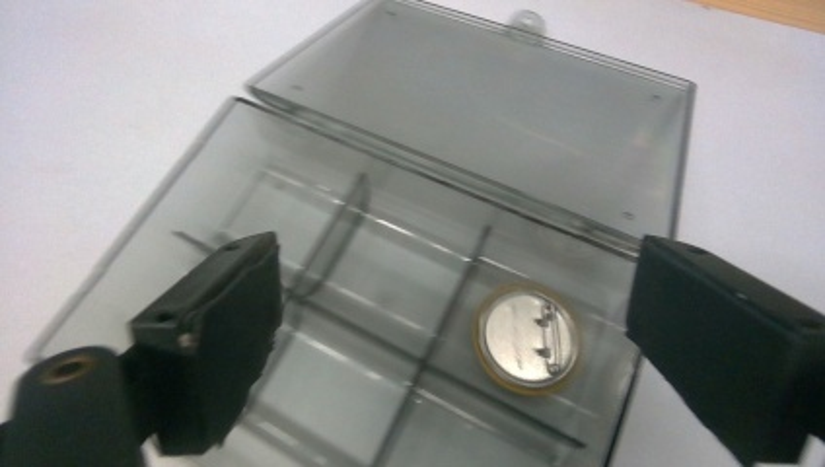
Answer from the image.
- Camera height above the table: 19 cm
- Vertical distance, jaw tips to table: 8 cm
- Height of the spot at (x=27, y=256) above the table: 0 cm
